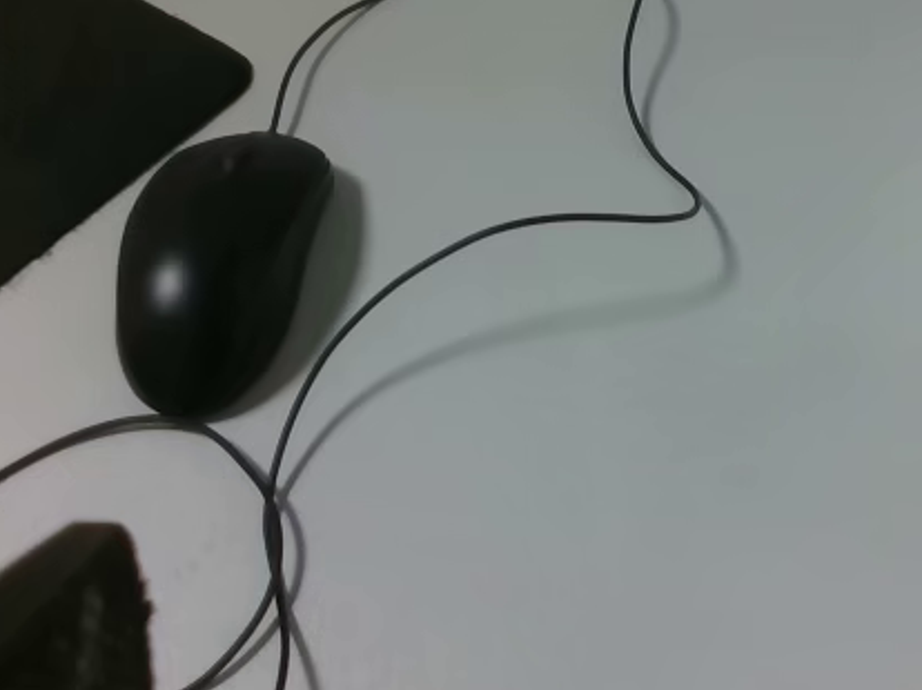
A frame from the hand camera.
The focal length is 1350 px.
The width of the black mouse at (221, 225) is 5.8cm.
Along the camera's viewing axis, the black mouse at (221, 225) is 44.9cm out.
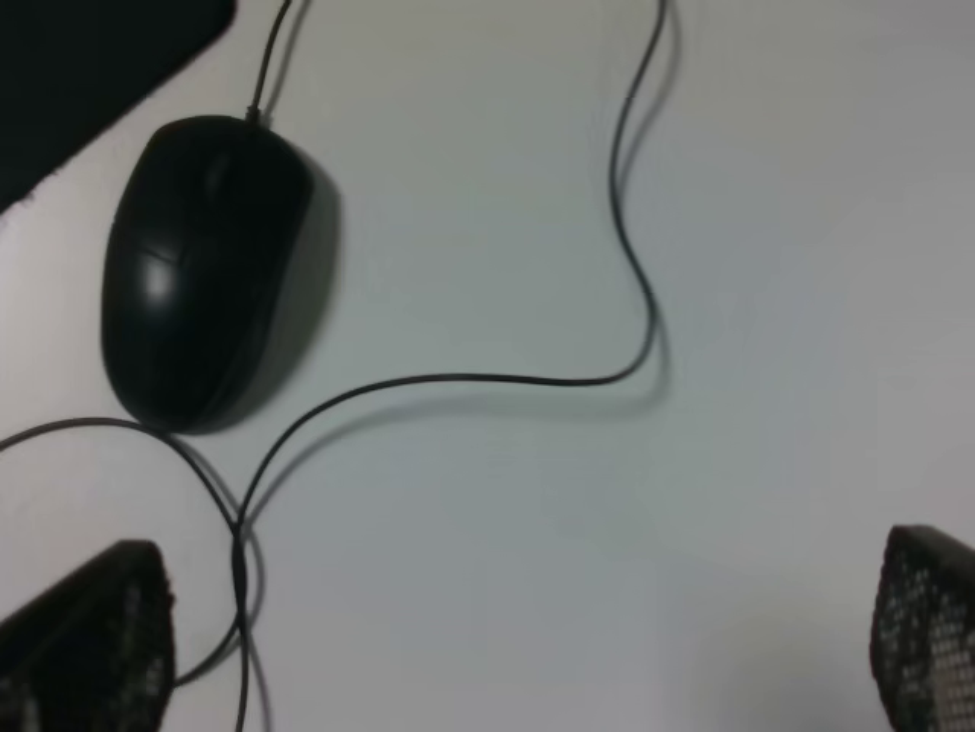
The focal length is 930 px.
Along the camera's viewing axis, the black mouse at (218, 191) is 31.9cm out.
